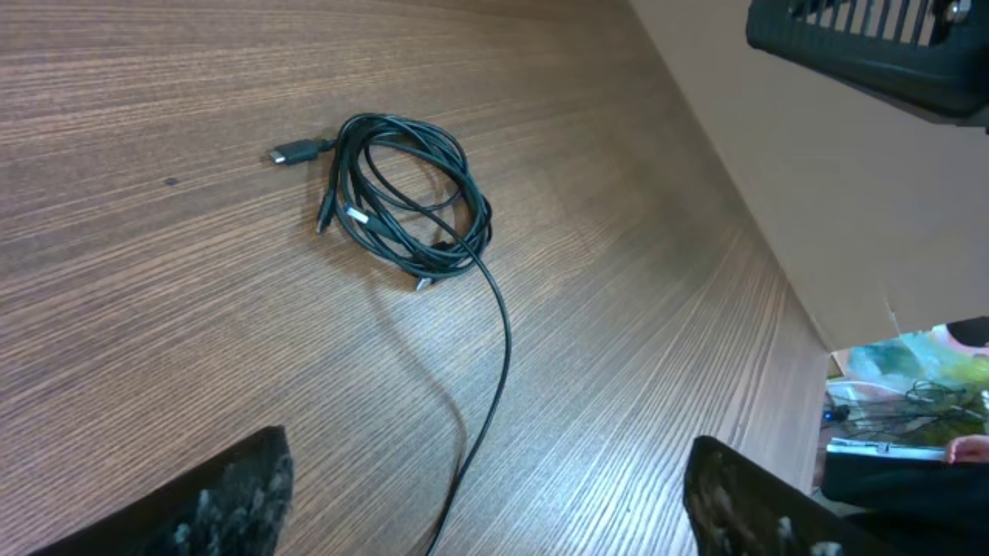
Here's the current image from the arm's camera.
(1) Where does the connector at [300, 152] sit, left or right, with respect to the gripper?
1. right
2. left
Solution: 2
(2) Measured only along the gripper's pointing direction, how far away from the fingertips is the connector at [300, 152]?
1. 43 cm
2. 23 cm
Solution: 2
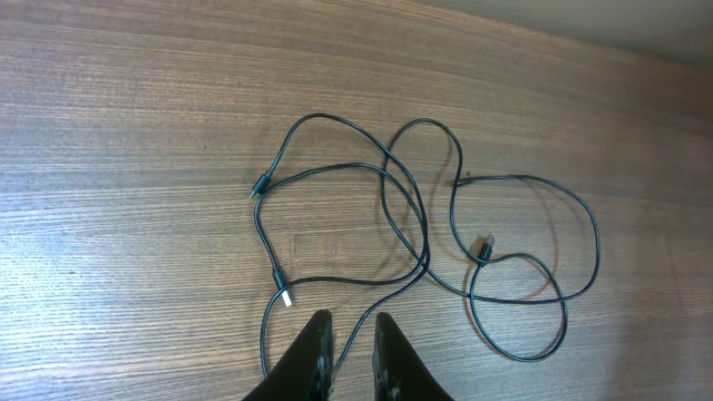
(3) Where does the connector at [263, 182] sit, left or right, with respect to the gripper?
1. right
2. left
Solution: 2
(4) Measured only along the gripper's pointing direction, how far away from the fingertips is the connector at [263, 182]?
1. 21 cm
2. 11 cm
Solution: 1
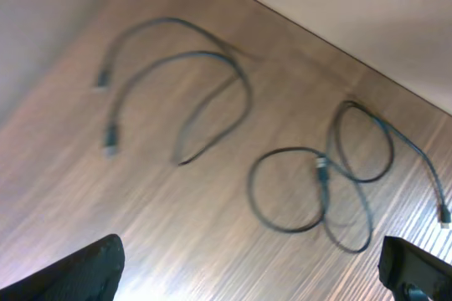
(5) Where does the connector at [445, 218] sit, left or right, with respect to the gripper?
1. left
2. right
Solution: 2
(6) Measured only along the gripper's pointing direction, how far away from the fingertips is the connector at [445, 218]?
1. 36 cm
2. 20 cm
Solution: 2
